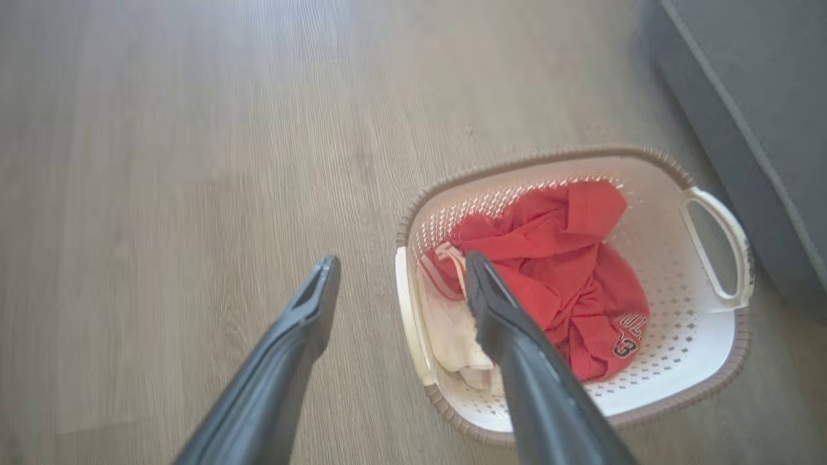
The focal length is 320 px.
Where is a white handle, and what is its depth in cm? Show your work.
Pixel: (736, 301)
Edges: (699, 188), (747, 304)
Apparent size = √((747 - 699)² + (304 - 188)²) = 126 px
Actual size ≈ 10.7 cm
Distance from the camera = focal length · actual size / apparent size = 320 · 10.7 / 126 = 27.2 cm
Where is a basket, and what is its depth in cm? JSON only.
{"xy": [690, 357], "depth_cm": 27.9}
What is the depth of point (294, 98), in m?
0.520
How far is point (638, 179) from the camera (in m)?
0.315
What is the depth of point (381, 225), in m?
0.449
